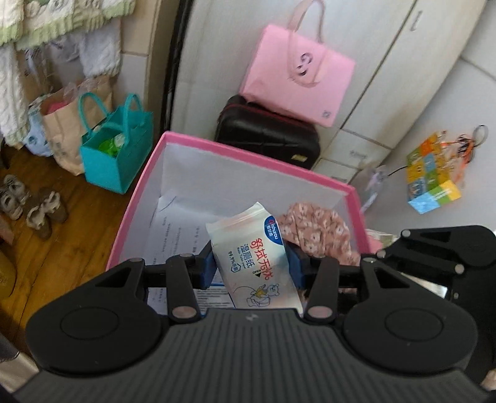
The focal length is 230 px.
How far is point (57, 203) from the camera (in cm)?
74.0
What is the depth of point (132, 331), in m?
0.048
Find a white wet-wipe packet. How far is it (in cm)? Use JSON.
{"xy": [247, 241], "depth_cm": 12.5}
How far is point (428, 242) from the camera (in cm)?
12.4
